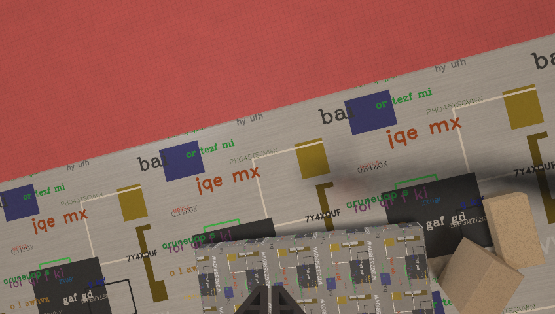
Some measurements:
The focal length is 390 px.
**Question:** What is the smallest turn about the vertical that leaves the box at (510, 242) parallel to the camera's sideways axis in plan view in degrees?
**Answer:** 75

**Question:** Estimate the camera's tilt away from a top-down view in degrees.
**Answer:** 9

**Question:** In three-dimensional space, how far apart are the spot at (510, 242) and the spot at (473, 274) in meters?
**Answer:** 0.066

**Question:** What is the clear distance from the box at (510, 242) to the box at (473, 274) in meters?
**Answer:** 0.007

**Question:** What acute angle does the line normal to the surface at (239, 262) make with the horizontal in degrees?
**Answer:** 90

